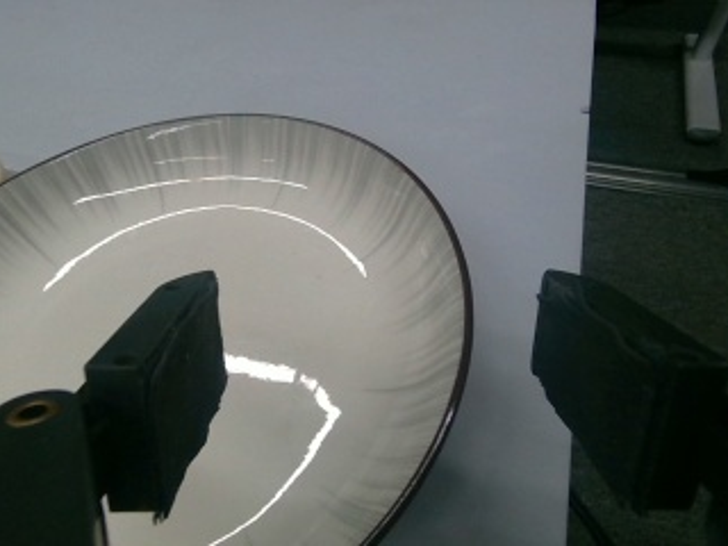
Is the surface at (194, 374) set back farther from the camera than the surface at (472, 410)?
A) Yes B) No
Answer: B
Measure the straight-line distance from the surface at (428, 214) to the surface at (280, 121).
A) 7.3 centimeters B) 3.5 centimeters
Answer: A
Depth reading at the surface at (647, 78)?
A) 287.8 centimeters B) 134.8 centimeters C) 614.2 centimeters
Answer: B
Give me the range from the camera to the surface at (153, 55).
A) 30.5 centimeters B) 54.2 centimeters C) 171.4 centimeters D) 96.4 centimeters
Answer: A
